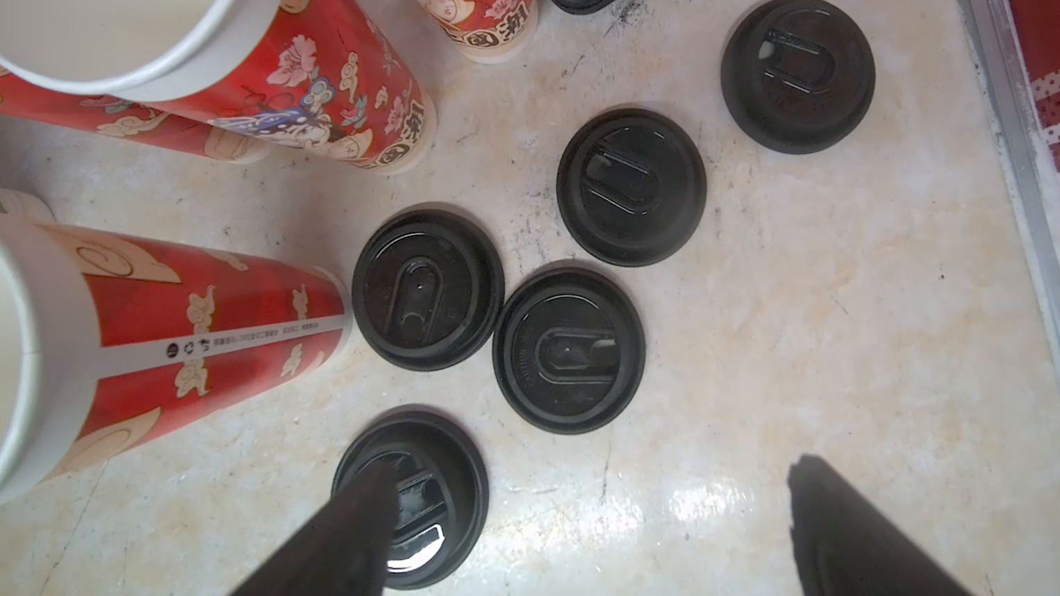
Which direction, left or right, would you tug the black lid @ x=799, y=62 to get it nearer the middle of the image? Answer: left
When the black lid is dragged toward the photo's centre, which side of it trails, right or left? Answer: right
